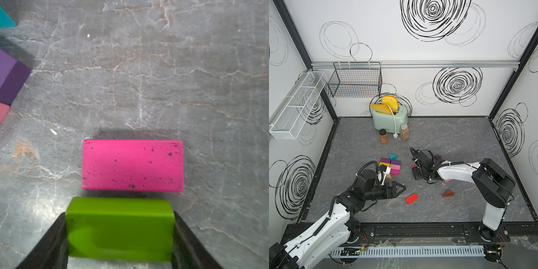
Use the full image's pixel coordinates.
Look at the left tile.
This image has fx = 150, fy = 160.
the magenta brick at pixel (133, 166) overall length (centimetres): 6.0
